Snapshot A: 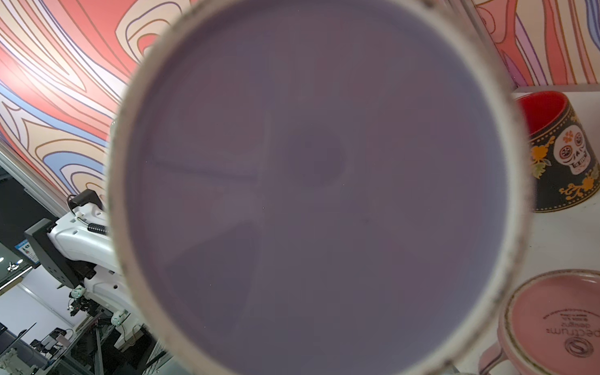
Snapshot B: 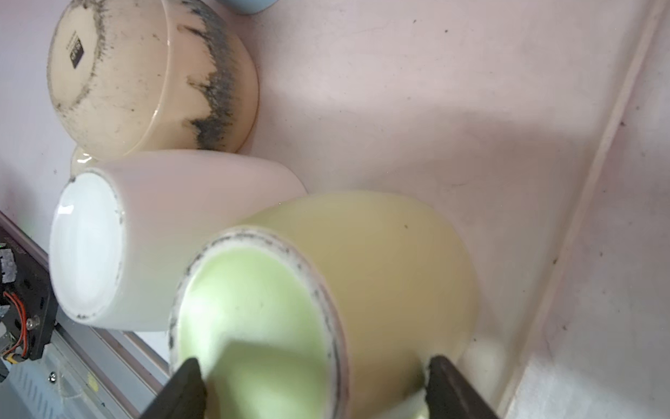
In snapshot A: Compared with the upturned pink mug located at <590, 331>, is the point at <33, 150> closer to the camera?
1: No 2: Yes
1
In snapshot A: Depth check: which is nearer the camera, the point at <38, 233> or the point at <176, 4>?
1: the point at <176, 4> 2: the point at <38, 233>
2
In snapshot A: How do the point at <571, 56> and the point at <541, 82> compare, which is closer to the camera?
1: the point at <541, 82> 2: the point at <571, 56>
2
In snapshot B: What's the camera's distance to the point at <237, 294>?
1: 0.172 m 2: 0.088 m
2
